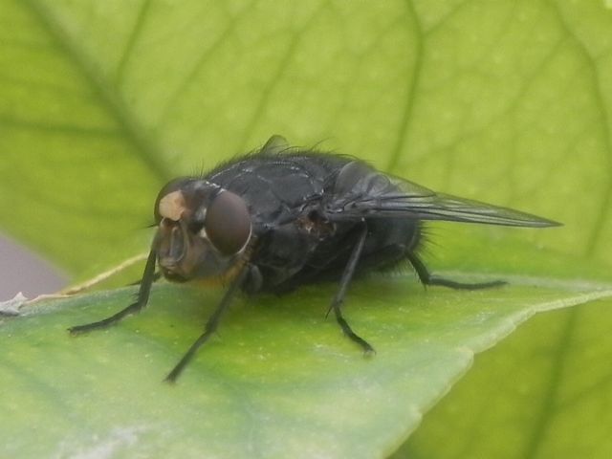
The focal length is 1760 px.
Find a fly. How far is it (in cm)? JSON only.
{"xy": [295, 228], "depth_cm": 5.7}
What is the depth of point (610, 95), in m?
0.054
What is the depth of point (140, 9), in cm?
5.5
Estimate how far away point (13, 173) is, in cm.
5.8
